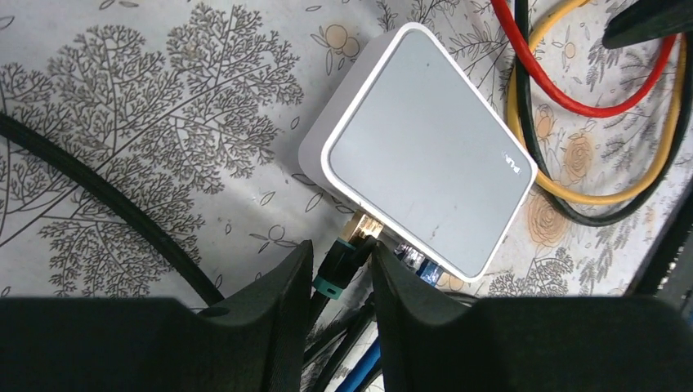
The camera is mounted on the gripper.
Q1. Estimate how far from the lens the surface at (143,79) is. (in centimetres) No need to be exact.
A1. 12 cm.

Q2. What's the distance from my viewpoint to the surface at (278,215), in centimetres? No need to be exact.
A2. 15 cm.

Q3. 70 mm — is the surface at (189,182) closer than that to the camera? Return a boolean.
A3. False

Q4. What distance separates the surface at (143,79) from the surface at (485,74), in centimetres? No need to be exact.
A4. 16 cm.

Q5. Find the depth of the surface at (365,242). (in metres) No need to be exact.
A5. 0.14 m.

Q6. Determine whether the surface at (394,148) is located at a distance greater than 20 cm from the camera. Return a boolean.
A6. False

